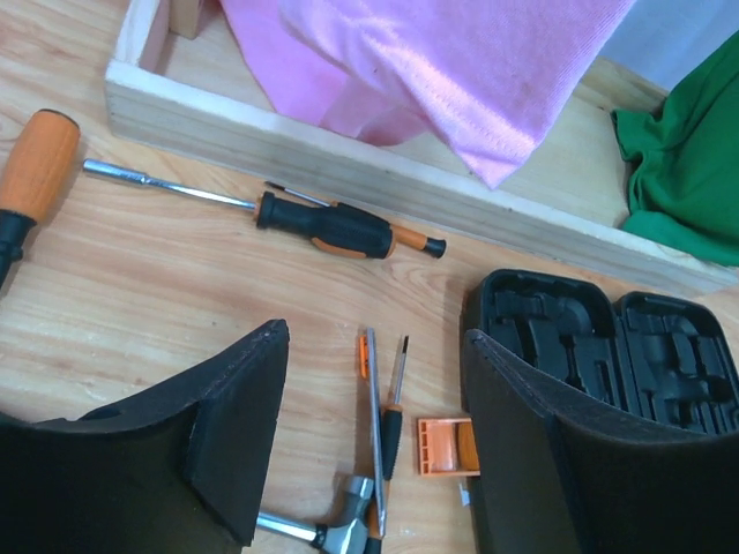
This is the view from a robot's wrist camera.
Prompt: If the orange-handled screwdriver @ x=42, y=155 were pushed a little toward the left edge of the frame, would it get farther from the centre?
Response: yes

Prompt: Which edge of the image, left or right, should be trimmed inward to remove the orange-handled screwdriver @ x=42, y=155 while keeping the black-handled screwdriver @ x=342, y=230?
Response: left

